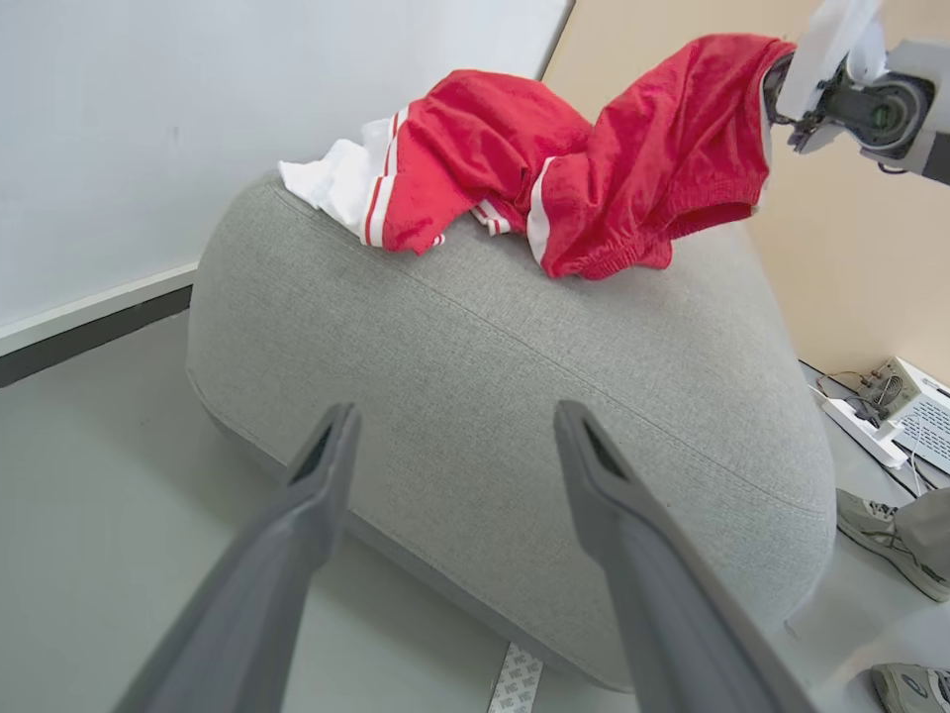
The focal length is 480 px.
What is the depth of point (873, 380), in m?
1.42
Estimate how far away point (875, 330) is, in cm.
138.5
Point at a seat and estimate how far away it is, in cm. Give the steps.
Position in the image: (504, 375)
Endpoints: (249, 187), (828, 564)
Size in pixels = √((828 - 249)² + (564 - 187)²) = 691 px
Physical size ≈ 51.6 cm
Depth = focal length × physical size / size in pixels = 480 × 51.6 / 691 = 35.8 cm
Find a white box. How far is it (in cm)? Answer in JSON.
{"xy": [939, 427], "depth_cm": 121.2}
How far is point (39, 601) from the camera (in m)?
0.38
